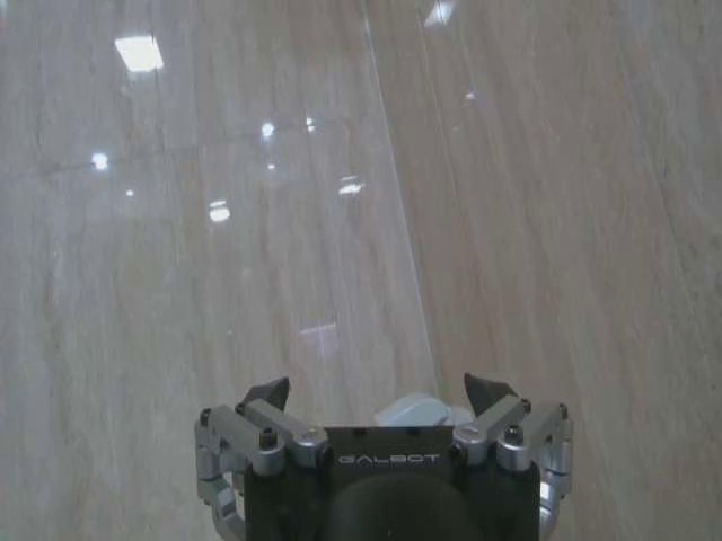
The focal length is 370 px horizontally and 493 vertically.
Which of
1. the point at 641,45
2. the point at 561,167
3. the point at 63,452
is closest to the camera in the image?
the point at 641,45

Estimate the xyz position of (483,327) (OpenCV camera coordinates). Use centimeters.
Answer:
(17.9, 5.7, 54.5)

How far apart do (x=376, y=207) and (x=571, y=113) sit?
1.630 feet

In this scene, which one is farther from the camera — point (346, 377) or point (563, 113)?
point (346, 377)

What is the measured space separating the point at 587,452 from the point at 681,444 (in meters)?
0.105

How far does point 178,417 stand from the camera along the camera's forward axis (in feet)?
2.205

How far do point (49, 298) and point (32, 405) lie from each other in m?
0.145

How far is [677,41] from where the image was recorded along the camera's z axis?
241 mm

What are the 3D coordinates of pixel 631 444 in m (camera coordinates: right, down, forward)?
(0.235, 0.111, 0.318)

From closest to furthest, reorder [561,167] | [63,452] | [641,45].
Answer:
[641,45] < [561,167] < [63,452]

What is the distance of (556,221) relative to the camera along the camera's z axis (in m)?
0.371

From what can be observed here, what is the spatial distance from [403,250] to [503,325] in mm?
328

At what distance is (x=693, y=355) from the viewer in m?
0.258

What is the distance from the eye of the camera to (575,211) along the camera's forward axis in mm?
345

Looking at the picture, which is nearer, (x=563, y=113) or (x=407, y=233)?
(x=563, y=113)

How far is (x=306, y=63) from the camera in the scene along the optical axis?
792mm

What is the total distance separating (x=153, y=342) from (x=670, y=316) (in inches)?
29.92

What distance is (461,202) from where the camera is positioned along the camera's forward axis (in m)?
0.561

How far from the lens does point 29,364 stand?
65.1 centimetres

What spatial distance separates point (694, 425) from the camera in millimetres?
264

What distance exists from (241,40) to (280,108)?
0.481ft

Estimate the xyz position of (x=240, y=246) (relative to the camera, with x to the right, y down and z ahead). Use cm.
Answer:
(-25.1, -4.6, 75.0)

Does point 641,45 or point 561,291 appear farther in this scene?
point 561,291
